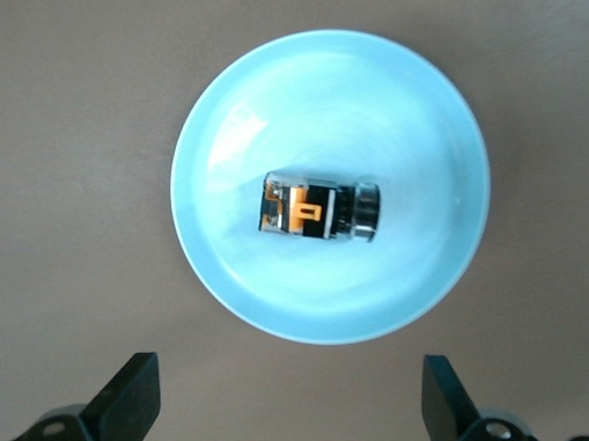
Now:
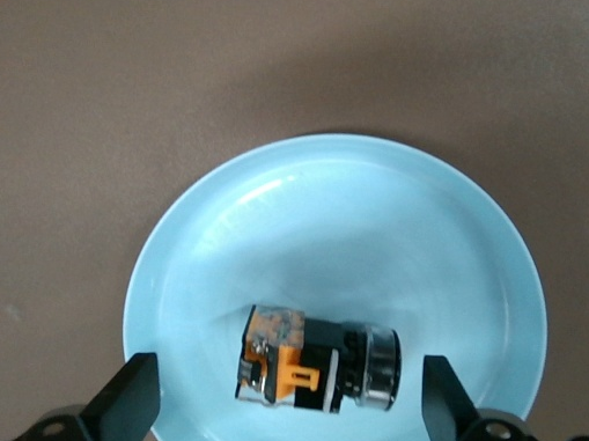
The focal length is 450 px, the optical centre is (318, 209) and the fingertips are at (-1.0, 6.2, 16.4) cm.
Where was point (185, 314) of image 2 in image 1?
[216, 183]
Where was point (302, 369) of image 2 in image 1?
[308, 205]
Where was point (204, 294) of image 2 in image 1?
[230, 166]
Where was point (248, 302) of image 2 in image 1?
[264, 172]
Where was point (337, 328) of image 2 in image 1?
[333, 182]
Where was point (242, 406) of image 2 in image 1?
[264, 237]
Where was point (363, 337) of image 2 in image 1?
[353, 189]
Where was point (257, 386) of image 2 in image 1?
[275, 220]
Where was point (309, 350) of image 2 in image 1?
[313, 190]
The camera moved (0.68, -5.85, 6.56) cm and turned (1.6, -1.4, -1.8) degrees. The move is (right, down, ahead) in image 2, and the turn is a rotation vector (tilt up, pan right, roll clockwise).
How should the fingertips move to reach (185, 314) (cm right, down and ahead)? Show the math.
Match in image 1: (216, 183)
Lens distortion: small
With the camera's turn undone = (216, 183) rotated by (-1.6, 1.4, 1.8) degrees = (228, 193)
Shift in y = 193 - 314 = -121 px
Pixels from centre = 193 - 209 = -16 px
Depth = (focal length * move down - pixels from centre * move ahead) / shift = (450 * (-5.85) - (-16) * 6.56) / (-121) = (-2632.5 - (-104.96)) / (-121) = -2527.54 / (-121) = 20.9 cm
Right of the camera = (x - centre x) * depth / focal length = (185 - 318) * 20.9 / 450 = -6.2 cm
Down from the camera = (y - centre y) * depth / focal length = (314 - 209) * 20.9 / 450 = 4.9 cm
Offset = (right, down, depth) - fingertips = (-6.2, 4.9, 20.9) - (-1.0, 6.2, 16.4) = (-5.2, -1.3, 4.5) cm
Is that point where the fingertips would close? no
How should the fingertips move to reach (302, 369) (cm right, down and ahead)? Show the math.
Match in image 1: (308, 205)
Lens distortion: small
With the camera's turn undone = (308, 205) rotated by (-1.6, 1.4, 1.8) degrees = (319, 217)
Shift in y = 217 - 369 = -152 px
Pixels from centre = 217 - 209 = 8 px
Depth = (focal length * move down - pixels from centre * move ahead) / shift = (450 * (-5.85) - 8 * 6.56) / (-152) = (-2632.5 - 52.48) / (-152) = -2684.98 / (-152) = 17.7 cm
Right of the camera = (x - centre x) * depth / focal length = (302 - 318) * 17.7 / 450 = -0.6 cm
Down from the camera = (y - centre y) * depth / focal length = (369 - 209) * 17.7 / 450 = 6.3 cm
Offset = (right, down, depth) - fingertips = (-0.6, 6.3, 17.7) - (-1.0, 6.2, 16.4) = (0.4, 0.1, 1.3) cm
Is that point where the fingertips would close? maybe
